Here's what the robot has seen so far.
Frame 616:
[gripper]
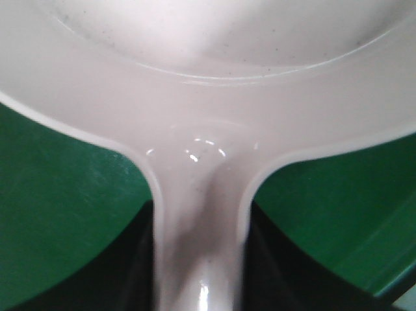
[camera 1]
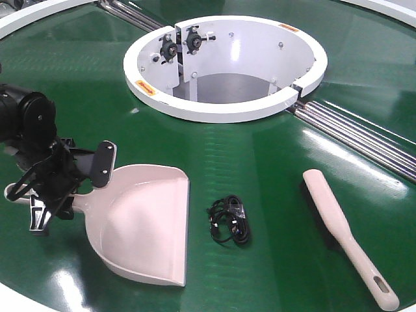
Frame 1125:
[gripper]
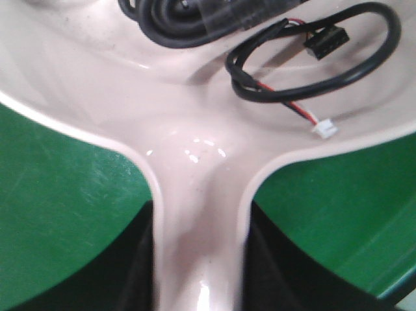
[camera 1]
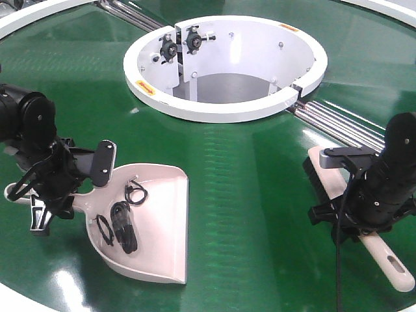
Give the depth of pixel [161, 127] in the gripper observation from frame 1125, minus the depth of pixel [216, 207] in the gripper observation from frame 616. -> 4 centimeters.
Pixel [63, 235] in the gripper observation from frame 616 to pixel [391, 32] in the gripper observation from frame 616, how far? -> 20 centimeters.
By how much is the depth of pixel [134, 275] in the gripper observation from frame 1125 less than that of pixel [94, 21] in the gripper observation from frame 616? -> 5 centimeters.
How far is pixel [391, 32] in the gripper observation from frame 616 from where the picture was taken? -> 11 centimeters.
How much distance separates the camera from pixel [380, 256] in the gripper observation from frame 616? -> 19 centimeters.
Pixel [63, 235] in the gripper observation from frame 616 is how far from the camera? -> 20 centimeters.
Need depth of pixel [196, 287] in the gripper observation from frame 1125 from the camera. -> 12 centimeters.
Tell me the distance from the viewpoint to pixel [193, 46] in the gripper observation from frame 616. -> 14 centimeters.
